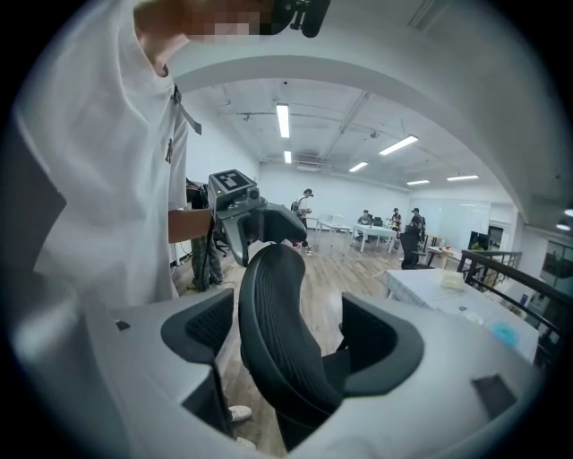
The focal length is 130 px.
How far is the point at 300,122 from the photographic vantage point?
3.12 m

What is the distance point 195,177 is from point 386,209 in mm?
7515

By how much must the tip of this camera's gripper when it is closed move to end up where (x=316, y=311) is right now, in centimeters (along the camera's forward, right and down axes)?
(134.8, 35.7, 96.6)

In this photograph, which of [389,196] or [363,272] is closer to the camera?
[363,272]

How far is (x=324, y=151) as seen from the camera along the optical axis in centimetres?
490.7

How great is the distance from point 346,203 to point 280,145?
12.213 ft

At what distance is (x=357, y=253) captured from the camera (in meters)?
3.66

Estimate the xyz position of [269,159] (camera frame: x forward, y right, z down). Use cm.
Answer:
(552.3, -76.0, -294.8)

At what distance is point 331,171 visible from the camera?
5743 millimetres

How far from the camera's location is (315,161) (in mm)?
5506

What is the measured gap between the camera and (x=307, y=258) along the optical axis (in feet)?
10.07

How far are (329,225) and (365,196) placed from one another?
378.4 centimetres

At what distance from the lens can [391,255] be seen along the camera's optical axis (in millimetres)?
3558

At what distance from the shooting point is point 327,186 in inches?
229.06

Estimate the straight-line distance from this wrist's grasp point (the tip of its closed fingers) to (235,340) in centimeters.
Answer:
146.8

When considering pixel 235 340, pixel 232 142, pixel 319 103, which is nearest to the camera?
pixel 235 340

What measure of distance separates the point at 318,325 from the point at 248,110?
4.16m

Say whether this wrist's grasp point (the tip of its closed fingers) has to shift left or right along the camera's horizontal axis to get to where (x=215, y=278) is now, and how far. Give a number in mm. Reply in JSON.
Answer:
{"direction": "left", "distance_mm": 1014}

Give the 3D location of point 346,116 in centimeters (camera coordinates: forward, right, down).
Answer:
(252.4, 137.9, -258.1)

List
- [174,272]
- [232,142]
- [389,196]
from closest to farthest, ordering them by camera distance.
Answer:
1. [174,272]
2. [232,142]
3. [389,196]

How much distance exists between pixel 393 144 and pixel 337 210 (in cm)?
376.7

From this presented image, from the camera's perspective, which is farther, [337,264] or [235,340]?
[337,264]

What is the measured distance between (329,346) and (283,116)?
3.40m

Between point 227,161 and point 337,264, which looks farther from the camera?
point 227,161

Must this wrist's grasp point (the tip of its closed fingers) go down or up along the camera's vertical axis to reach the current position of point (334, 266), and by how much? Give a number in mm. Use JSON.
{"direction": "down", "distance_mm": 788}

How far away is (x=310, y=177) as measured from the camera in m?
5.82

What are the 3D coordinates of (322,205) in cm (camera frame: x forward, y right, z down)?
(591.2, 158.3, -94.1)
